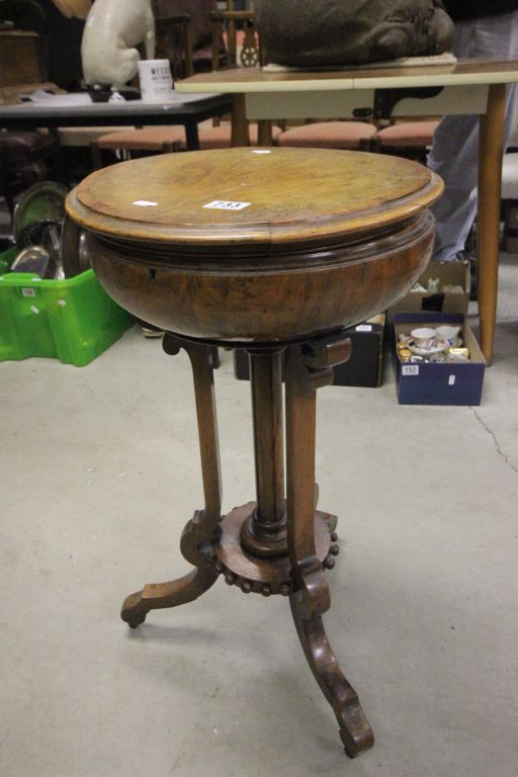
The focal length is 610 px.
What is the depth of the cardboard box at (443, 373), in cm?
172.2
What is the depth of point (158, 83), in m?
2.053
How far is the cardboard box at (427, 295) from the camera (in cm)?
198.9
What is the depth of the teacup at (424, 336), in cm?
183.5
